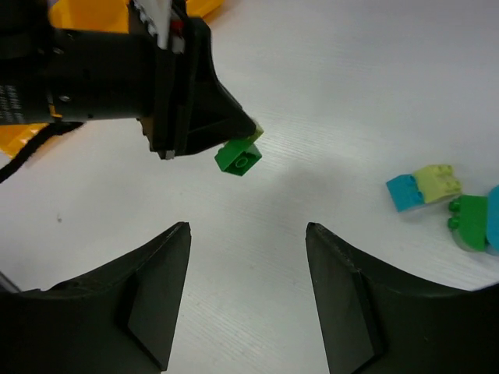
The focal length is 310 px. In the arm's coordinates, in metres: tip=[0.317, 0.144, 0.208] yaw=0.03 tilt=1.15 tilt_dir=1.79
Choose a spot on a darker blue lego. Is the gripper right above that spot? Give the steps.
Darker blue lego: pixel (406, 194)
Spot straight below the gripper: (323, 248)
Gap right in the picture ≈ 0.085 m
Gap up in the picture ≈ 0.045 m
Picture right, in the arm's axes = (cos(yaw), sin(yaw)) = (cos(0.03), sin(0.03)) = (1.000, 0.030)
Picture up, in the arm's axes = (-sin(yaw), cos(yaw)) = (-0.030, 1.000)
Move = gap right × picture right + gap up × picture up = 0.085 × (1.000, 0.030) + 0.045 × (-0.030, 1.000) = (0.084, 0.048) m
Target = tip + move = (0.317, 0.144) + (0.084, 0.048) = (0.401, 0.192) m
Distance to move = √(0.084² + 0.048²) = 0.097 m
Lined up (within 0.02 m)? 0.097 ≥ 0.02, so no
